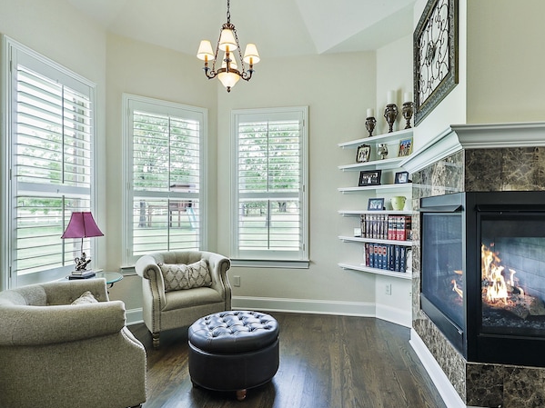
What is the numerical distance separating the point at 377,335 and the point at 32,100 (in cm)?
399

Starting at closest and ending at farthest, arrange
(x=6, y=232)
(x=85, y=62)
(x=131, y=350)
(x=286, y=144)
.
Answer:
(x=131, y=350) < (x=6, y=232) < (x=85, y=62) < (x=286, y=144)

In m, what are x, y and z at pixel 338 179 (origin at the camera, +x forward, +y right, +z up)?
(4.28, 0.87, 0.32)

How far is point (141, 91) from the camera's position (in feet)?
13.4

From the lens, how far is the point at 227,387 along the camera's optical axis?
2.29 meters

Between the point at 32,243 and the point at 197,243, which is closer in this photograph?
the point at 32,243

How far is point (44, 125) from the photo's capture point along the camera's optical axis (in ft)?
9.79

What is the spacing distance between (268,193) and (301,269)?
1.11 metres

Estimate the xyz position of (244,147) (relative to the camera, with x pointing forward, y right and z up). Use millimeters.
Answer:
(4526, -384, 771)

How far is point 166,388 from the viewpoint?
2.48m

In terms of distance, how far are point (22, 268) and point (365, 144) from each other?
12.3ft

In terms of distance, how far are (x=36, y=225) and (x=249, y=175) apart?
243 cm

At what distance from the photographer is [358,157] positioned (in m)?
4.12

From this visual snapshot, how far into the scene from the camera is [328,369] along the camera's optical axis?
2.76 metres

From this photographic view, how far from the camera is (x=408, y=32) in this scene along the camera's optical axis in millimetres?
3747

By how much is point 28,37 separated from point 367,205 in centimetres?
382

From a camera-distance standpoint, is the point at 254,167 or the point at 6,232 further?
the point at 254,167

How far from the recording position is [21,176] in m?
2.78

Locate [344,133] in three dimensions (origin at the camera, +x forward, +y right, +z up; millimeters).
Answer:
(4269, 933, 918)

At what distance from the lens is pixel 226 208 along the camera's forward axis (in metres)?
4.57

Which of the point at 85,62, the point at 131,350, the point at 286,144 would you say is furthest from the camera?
the point at 286,144

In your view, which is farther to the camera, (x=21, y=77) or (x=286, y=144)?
(x=286, y=144)

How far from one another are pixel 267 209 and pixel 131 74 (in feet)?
7.70
